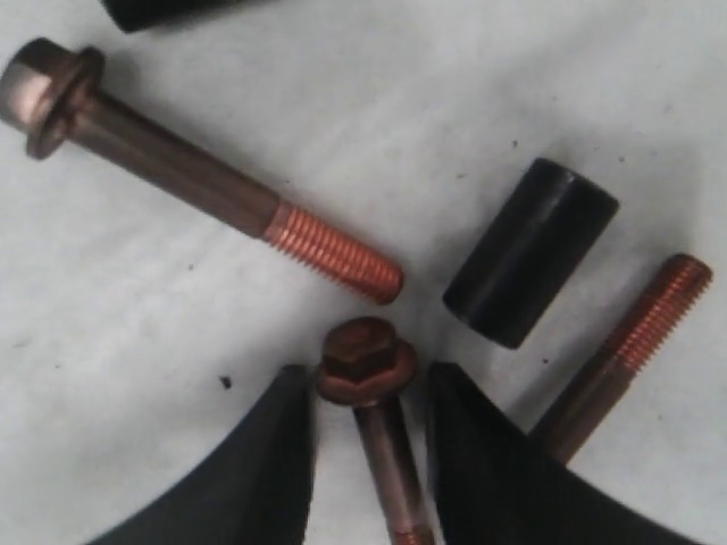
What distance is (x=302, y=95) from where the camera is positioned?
0.347 feet

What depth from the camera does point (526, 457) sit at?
0.08 meters

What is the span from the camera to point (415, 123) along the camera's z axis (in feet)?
0.36

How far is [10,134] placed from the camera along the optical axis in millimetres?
101

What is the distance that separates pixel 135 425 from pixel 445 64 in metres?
0.10

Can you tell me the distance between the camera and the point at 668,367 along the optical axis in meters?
0.13

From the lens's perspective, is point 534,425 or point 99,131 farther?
point 534,425

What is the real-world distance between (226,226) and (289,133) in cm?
2.2

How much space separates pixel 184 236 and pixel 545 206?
6.8 centimetres

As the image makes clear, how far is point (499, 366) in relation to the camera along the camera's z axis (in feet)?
0.42

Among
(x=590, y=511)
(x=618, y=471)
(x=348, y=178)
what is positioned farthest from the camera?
(x=618, y=471)

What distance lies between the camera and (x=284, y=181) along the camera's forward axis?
0.359 ft

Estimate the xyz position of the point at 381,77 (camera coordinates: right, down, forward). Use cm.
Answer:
(0.3, -3.2, 10.7)

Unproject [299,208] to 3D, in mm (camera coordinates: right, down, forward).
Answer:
(-12, -8, 107)

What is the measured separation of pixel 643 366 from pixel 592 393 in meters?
0.01

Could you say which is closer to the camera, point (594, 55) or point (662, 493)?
point (594, 55)

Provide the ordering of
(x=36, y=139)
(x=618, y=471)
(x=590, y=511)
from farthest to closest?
(x=618, y=471)
(x=36, y=139)
(x=590, y=511)

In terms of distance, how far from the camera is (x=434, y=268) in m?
0.12

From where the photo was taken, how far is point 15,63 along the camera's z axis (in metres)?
0.09

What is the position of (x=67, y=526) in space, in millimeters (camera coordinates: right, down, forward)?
(-65, 61, 124)

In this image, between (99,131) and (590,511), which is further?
(99,131)

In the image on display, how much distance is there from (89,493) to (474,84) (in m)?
0.12
